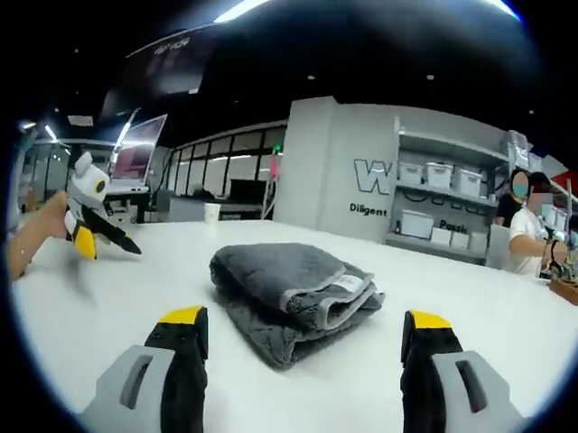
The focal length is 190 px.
Query: What margin of depth does pixel (x=322, y=210) have over pixel (x=414, y=249)? No need to be exact. Don't use digits.
Result: sixty-four centimetres
Query: What margin of depth does pixel (x=307, y=203) have over pixel (x=385, y=358)? No need to be exact. Don't use digits.
Result: two hundred forty-eight centimetres
Query: please estimate depth for pixel (x=267, y=194)
No need to be exact. Don't use digits.
Result: two hundred seventy-five centimetres
Query: How far is pixel (x=329, y=171) from me, looking through this camera? No need to be exact. Don't use digits.
Result: two hundred sixty-seven centimetres
Query: depth from camera for pixel (x=355, y=232)
No need to be exact. Don't use digits.
Result: two hundred fifty-four centimetres
